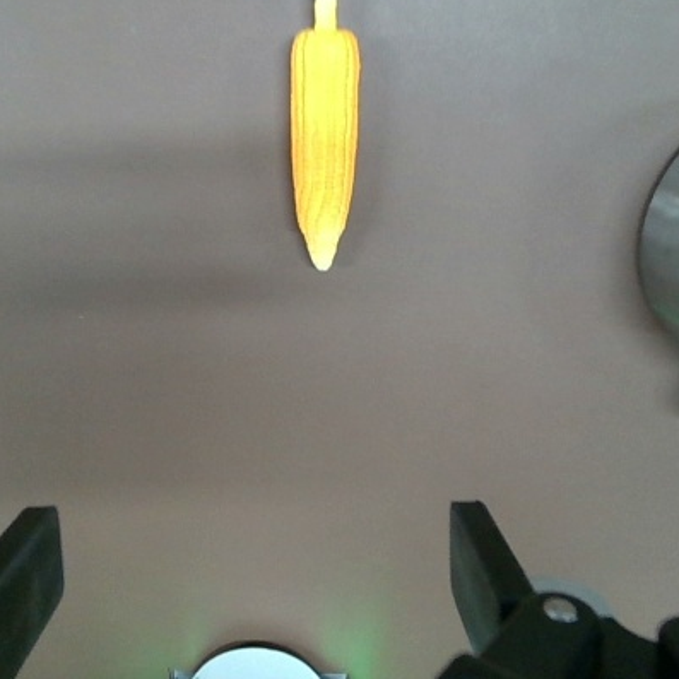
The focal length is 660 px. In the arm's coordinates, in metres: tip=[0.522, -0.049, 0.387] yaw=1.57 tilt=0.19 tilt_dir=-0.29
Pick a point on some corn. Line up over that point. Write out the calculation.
Corn: at (325, 67)
Going straight down, the gripper lands at: (307, 215)
Error right in the image ~ 0.014 m
Error up in the image ~ 0.107 m
Image right, in the arm's axes = (cos(yaw), sin(yaw)) = (cos(1.57), sin(1.57)) = (0.001, 1.000)
Image up, in the arm's axes = (-sin(yaw), cos(yaw)) = (-1.000, 0.001)
Move = error right * image right + error up * image up = 0.014 * (0.001, 1.000) + 0.107 * (-1.000, 0.001) = (-0.107, 0.014) m
New position = tip + move = (0.522, -0.049) + (-0.107, 0.014) = (0.415, -0.035) m
Length of the move = sqrt((-0.107)**2 + 0.014**2) = 0.108 m
Lined up before the move (within 0.02 m)? 0.108 >= 0.02, so no
